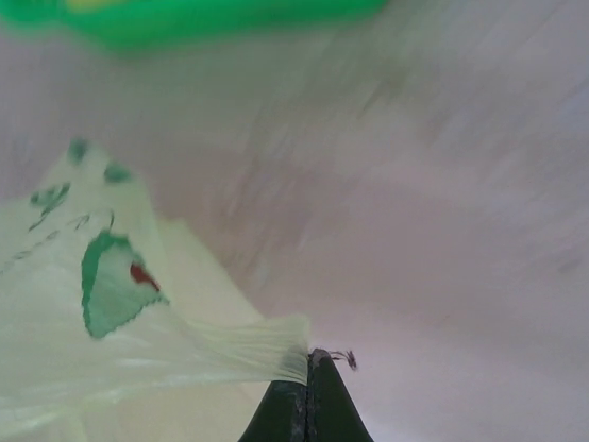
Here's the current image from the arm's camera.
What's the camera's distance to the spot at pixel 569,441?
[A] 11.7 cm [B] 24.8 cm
[B] 24.8 cm
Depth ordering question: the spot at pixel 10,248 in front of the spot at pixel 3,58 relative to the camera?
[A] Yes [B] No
[A] Yes
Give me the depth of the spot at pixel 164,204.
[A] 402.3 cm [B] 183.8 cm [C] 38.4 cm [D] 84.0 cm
[C] 38.4 cm
